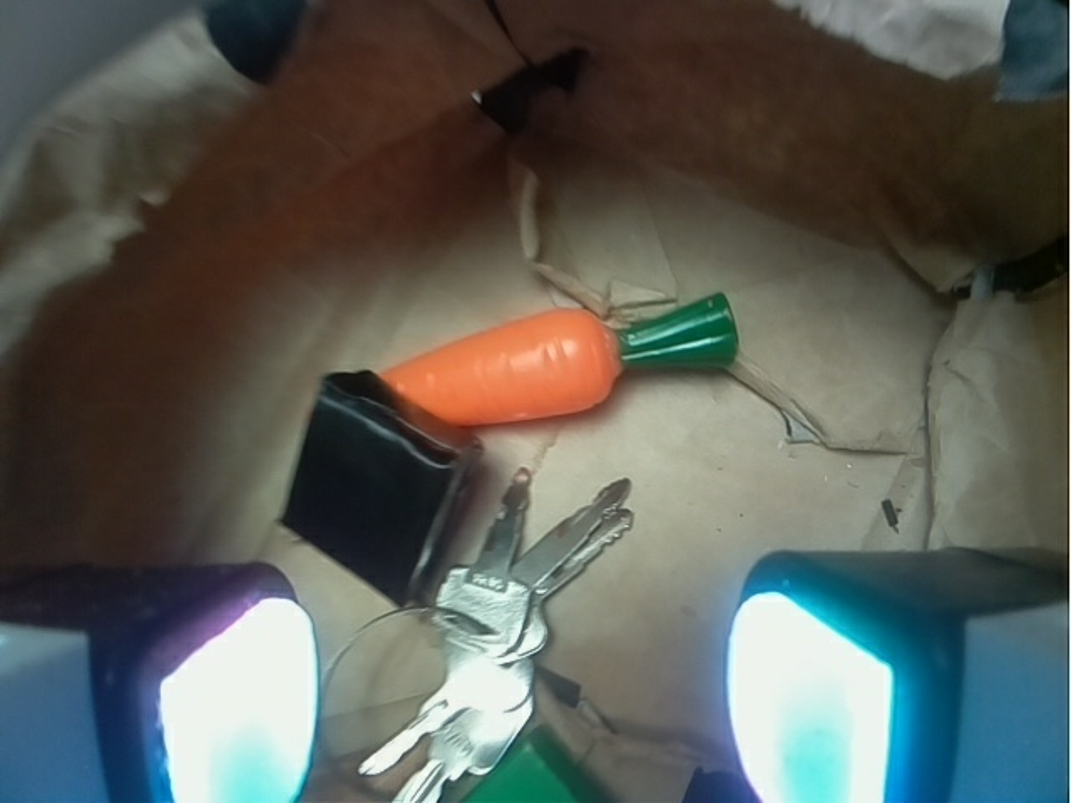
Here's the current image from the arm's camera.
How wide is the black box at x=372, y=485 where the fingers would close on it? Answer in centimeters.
About 5.0 cm

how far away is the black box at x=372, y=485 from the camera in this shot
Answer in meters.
About 0.144 m

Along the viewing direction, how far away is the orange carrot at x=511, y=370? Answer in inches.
About 5.9 in

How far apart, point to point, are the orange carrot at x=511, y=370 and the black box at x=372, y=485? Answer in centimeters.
About 4.8 cm

